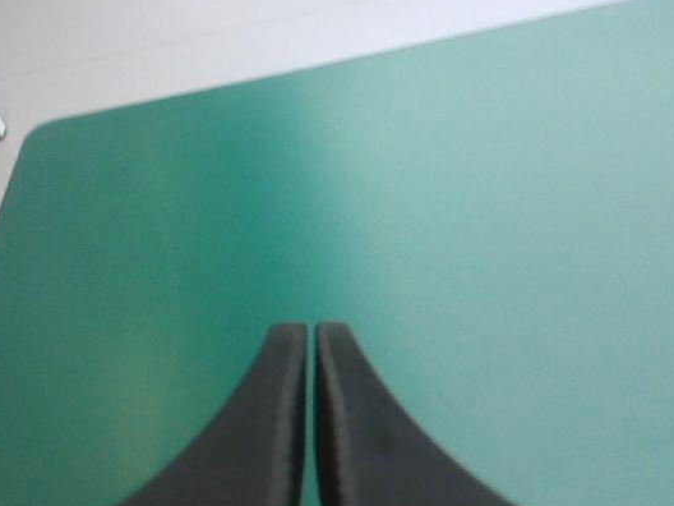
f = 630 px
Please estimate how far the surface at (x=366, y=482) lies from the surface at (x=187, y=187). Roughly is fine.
It comes to 22 inches.

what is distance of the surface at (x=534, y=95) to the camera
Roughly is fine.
25 inches.

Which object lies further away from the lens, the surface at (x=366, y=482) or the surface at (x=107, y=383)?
The farther one is the surface at (x=107, y=383).

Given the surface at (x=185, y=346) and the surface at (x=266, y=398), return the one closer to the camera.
The surface at (x=266, y=398) sits closer.

